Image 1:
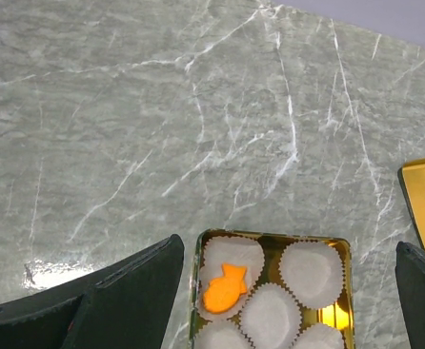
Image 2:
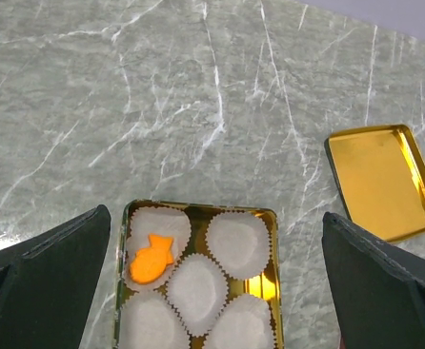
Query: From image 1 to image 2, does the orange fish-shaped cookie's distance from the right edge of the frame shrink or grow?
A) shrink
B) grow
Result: B)
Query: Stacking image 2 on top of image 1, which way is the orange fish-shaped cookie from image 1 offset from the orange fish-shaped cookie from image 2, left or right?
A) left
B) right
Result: B)
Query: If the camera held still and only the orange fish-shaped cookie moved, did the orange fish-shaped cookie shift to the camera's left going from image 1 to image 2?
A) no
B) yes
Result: B)
